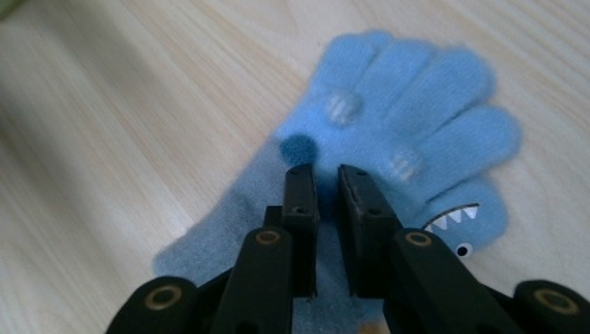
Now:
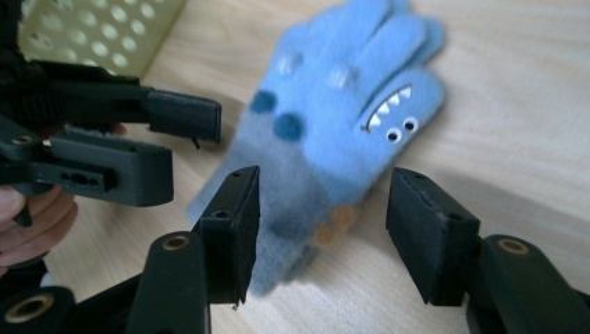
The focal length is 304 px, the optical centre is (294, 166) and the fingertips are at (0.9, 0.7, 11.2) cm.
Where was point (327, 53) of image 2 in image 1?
[395, 118]
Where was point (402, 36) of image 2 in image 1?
[489, 138]
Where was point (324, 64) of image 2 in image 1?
[389, 132]
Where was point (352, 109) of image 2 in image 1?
[406, 208]
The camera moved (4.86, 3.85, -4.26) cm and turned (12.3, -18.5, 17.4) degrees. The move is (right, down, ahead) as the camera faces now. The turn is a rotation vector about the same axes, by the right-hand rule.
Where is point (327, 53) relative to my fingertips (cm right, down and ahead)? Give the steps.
Match in image 1: (395, 118)
Lens distortion: small
Corrected for the turn = (395, 118) rotated by (-12.3, 18.5, -17.4) degrees = (503, 132)
Parallax in x = 503 - 327 = 176 px
Pixels from centre = 503 - 294 = 209 px
Depth = (focal length * move right - pixels from centre * move ahead) / parallax = (304 * 4.86 - 209 * (-4.26)) / 176 = (1477.44 - (-890.34)) / 176 = 2367.78 / 176 = 13.5 cm
Right of the camera = (x - centre x) * depth / focal length = (327 - 294) * 13.5 / 304 = 1.5 cm
Down from the camera = (y - centre y) * depth / focal length = (53 - 166) * 13.5 / 304 = -5.0 cm
Offset = (right, down, depth) - fingertips = (1.5, -5.0, 13.5) - (0.9, 0.7, 11.2) = (0.6, -5.7, 2.3) cm
Between the fingers? no
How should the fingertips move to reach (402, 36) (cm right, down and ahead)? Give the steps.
Match in image 1: (489, 138)
Lens distortion: small
Corrected for the turn = (489, 138) rotated by (-12.3, 18.5, -17.4) degrees = (648, 112)
Parallax in x = 648 - 402 = 246 px
Pixels from centre = 648 - 294 = 354 px
Depth = (focal length * move right - pixels from centre * move ahead) / parallax = (304 * 4.86 - 354 * (-4.26)) / 246 = (1477.44 - (-1508.04)) / 246 = 2985.48 / 246 = 12.1 cm
Right of the camera = (x - centre x) * depth / focal length = (402 - 294) * 12.1 / 304 = 4.3 cm
Down from the camera = (y - centre y) * depth / focal length = (36 - 166) * 12.1 / 304 = -5.2 cm
Offset = (right, down, depth) - fingertips = (4.3, -5.2, 12.1) - (0.9, 0.7, 11.2) = (3.4, -5.9, 0.9) cm
Between the fingers? no
